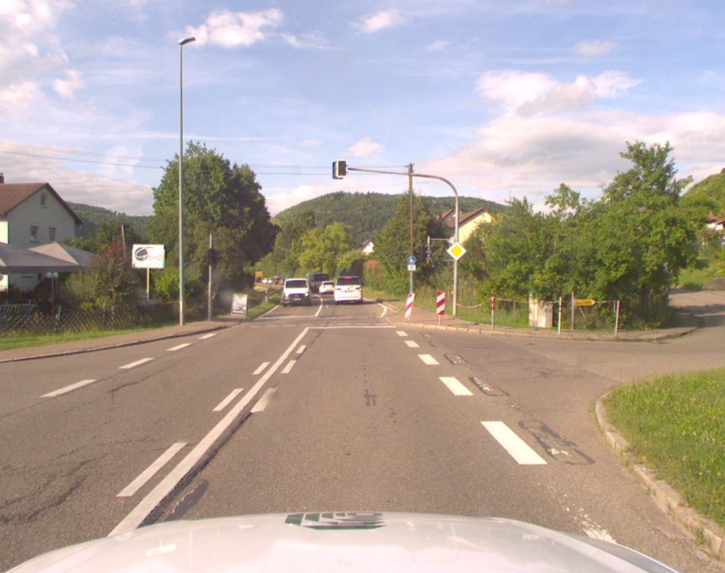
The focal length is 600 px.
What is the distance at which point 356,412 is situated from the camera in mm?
7135

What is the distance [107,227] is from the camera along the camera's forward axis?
42194 mm

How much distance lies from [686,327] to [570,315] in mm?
4616

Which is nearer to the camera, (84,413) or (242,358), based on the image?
(84,413)

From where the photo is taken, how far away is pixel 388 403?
7.46 metres

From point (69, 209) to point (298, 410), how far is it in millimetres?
47928

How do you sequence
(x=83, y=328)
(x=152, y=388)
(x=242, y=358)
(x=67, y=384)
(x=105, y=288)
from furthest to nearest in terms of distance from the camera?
1. (x=105, y=288)
2. (x=83, y=328)
3. (x=242, y=358)
4. (x=67, y=384)
5. (x=152, y=388)

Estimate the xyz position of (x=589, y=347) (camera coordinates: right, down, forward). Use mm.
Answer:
(5600, 1495, 15244)

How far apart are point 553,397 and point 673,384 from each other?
1831 millimetres

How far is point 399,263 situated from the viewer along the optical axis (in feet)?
153

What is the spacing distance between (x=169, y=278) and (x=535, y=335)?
21633mm

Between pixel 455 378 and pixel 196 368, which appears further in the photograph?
pixel 196 368

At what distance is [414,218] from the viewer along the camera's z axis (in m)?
46.4

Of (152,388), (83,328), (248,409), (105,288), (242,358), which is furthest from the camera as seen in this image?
(105,288)

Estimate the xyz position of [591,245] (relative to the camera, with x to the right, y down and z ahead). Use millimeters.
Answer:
(7591, -1338, 20446)

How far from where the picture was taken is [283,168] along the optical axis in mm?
41648

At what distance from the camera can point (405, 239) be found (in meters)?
46.7

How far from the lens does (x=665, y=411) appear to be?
6376 millimetres

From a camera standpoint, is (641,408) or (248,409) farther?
(248,409)

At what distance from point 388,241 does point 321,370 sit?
38.2m

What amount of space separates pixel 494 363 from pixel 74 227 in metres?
47.0

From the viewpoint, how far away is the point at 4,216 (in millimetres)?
41633

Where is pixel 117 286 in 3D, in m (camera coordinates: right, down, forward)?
(-9.16, 0.00, 21.62)
